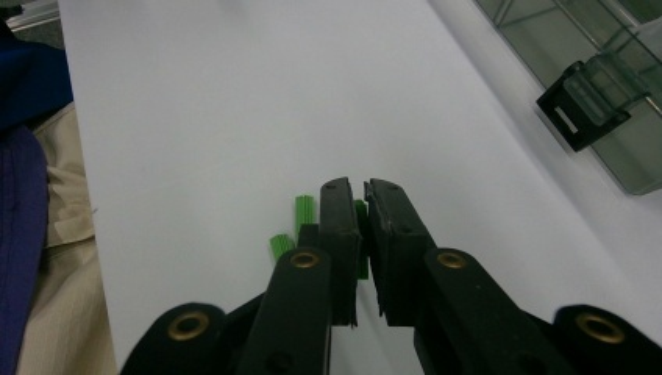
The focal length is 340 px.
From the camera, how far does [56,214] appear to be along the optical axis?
21.1cm

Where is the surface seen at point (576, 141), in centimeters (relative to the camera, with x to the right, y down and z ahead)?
(9.7, -1.8, 13.2)

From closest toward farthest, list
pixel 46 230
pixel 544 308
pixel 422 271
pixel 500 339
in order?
1. pixel 500 339
2. pixel 422 271
3. pixel 544 308
4. pixel 46 230

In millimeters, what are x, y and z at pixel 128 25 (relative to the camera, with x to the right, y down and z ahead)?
(-103, -82, 172)

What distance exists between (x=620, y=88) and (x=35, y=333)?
0.277 metres

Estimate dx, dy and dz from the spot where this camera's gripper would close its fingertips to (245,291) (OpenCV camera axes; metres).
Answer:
(-0.039, 0.031, 0.009)

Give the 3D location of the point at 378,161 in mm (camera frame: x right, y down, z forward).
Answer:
(20, -10, 142)

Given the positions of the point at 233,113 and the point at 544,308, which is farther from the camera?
the point at 233,113

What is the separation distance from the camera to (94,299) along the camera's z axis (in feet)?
0.608

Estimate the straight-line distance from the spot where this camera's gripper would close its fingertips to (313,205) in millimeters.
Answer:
21

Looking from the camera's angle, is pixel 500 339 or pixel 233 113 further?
pixel 233 113

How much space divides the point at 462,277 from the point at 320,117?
102 mm

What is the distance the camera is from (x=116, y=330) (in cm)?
12.0

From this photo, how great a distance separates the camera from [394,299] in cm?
7.6

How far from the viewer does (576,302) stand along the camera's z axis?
12.0 cm

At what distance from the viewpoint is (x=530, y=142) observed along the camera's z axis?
0.143 metres

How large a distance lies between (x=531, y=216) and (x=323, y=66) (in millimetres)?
110

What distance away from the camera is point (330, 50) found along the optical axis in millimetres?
163

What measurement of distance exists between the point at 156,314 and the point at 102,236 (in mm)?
40

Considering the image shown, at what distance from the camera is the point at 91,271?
19.4 cm

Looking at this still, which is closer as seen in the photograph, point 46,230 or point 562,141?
point 562,141

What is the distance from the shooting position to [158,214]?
136mm

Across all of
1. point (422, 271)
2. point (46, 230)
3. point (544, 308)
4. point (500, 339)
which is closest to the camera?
point (500, 339)

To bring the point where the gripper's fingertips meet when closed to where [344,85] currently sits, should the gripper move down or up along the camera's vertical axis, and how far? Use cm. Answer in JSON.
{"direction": "up", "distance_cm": 5.3}

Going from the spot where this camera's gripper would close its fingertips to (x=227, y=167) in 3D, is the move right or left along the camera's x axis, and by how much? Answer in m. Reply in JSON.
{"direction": "left", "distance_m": 0.052}

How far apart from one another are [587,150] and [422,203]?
2.95 inches

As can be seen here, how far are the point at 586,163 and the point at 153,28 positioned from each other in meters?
0.210
